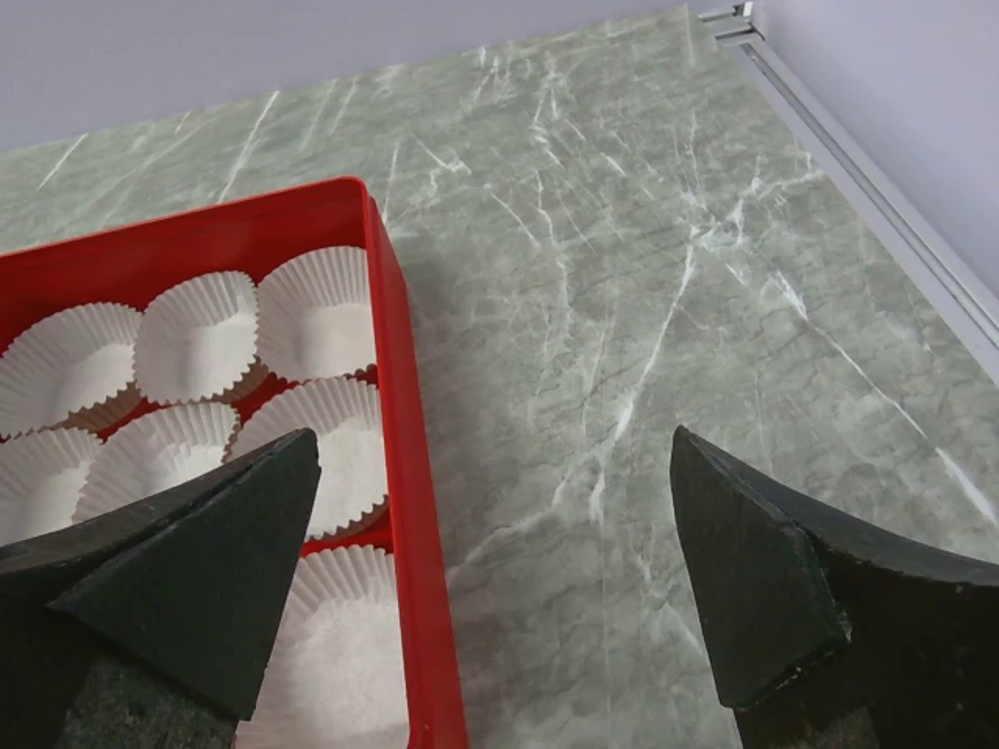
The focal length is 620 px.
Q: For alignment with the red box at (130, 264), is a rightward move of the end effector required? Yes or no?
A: No.
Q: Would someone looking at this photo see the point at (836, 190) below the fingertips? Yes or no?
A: No.
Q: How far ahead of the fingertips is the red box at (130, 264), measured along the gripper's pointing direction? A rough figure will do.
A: ~6 in.
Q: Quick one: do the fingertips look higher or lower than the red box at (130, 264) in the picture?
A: Lower.
